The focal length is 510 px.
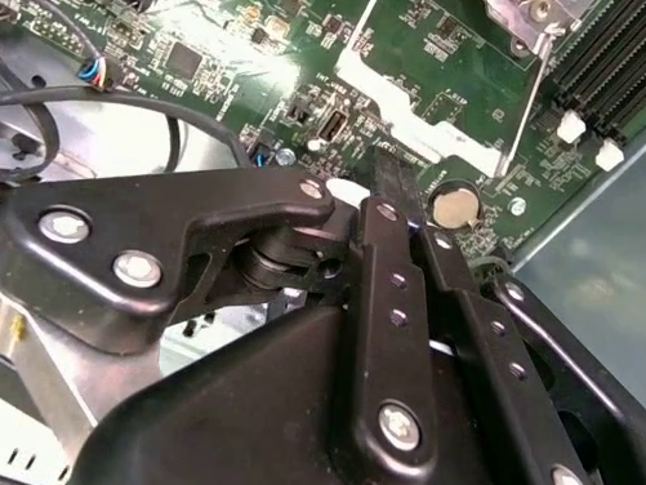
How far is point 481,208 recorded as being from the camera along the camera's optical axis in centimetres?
21.3

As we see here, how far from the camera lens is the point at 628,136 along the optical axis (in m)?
0.194

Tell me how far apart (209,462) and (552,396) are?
3.09 inches

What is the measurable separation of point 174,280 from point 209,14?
13.7 centimetres

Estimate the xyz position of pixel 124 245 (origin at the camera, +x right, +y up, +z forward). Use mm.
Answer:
(-28, 0, 74)

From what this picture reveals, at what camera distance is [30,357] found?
73 millimetres

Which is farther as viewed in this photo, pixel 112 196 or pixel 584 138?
pixel 584 138

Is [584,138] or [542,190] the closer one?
[584,138]

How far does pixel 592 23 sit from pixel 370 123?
0.086 meters

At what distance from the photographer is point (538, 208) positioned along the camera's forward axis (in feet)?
0.712

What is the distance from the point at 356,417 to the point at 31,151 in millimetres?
226

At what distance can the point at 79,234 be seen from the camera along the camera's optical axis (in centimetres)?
7.2

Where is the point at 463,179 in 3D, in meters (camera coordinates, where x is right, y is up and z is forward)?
(0.059, 0.026, 0.211)

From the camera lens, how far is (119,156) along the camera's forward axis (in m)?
0.229

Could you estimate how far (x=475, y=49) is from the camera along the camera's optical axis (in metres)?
0.180

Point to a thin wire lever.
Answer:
(531, 97)

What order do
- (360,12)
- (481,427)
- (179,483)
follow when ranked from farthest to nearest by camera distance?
(360,12) → (481,427) → (179,483)

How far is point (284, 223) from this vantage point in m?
0.106
